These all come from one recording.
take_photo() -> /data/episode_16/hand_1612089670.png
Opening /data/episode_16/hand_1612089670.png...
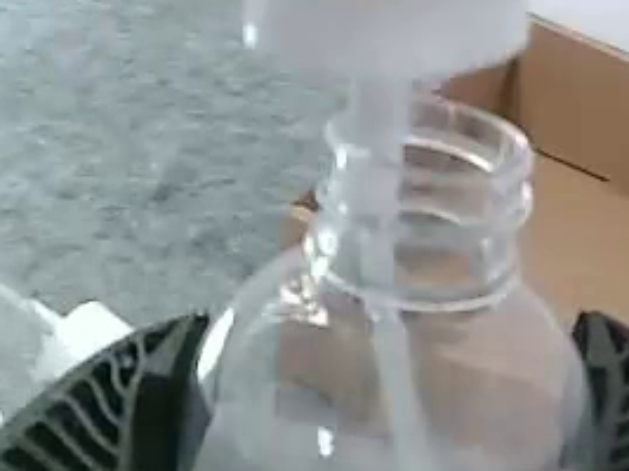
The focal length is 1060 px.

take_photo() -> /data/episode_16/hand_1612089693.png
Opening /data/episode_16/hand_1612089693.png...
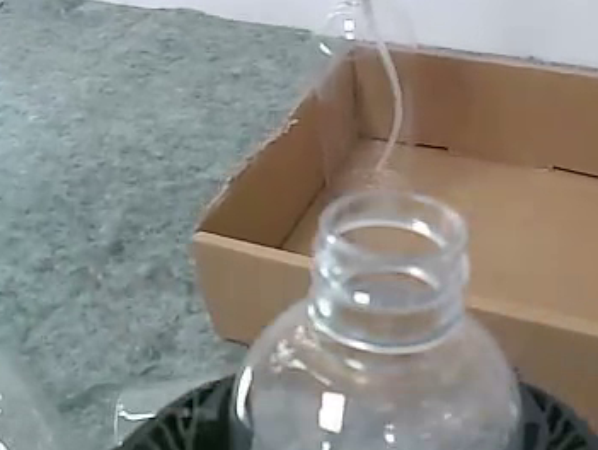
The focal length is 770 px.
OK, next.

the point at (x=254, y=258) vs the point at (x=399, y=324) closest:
The point at (x=399, y=324)
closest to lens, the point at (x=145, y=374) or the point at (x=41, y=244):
The point at (x=145, y=374)
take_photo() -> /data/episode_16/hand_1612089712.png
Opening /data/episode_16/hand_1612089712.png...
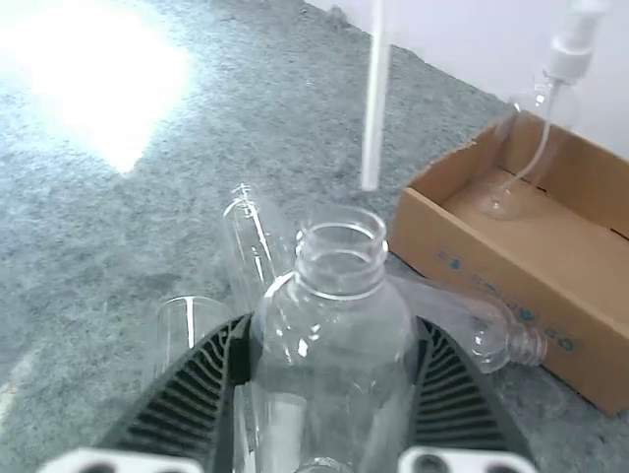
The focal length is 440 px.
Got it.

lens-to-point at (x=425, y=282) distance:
28cm
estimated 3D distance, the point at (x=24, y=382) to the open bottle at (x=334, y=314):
19cm
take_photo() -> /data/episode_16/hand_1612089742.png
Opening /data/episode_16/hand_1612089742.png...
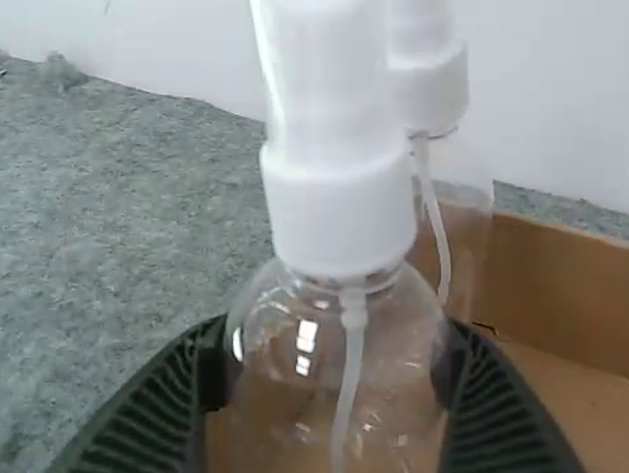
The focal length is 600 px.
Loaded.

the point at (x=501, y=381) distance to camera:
10cm
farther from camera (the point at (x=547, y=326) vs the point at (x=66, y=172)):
The point at (x=66, y=172)
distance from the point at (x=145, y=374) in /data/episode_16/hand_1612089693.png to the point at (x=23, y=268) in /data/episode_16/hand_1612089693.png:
9cm
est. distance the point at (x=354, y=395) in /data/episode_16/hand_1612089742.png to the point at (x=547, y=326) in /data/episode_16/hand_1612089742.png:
13cm
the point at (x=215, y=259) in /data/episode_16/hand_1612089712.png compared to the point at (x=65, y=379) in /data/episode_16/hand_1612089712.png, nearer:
The point at (x=65, y=379) in /data/episode_16/hand_1612089712.png
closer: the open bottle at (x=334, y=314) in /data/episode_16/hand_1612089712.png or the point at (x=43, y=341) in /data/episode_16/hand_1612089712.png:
The open bottle at (x=334, y=314) in /data/episode_16/hand_1612089712.png
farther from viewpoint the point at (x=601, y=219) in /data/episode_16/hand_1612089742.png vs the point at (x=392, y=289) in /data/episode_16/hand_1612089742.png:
The point at (x=601, y=219) in /data/episode_16/hand_1612089742.png
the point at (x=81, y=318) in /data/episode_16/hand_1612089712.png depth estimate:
24cm
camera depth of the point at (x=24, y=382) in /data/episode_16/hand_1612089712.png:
22cm
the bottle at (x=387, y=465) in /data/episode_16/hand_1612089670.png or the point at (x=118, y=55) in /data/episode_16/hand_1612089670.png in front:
The bottle at (x=387, y=465) in /data/episode_16/hand_1612089670.png
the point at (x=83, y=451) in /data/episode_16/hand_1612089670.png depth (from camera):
10cm
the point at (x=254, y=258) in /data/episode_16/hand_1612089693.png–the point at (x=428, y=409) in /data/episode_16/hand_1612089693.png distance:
16cm
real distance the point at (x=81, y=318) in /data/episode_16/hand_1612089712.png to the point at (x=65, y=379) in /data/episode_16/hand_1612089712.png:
3cm
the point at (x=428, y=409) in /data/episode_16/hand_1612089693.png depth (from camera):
11cm
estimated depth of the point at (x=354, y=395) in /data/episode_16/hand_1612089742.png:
12cm
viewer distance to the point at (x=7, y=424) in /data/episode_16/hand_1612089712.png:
20cm
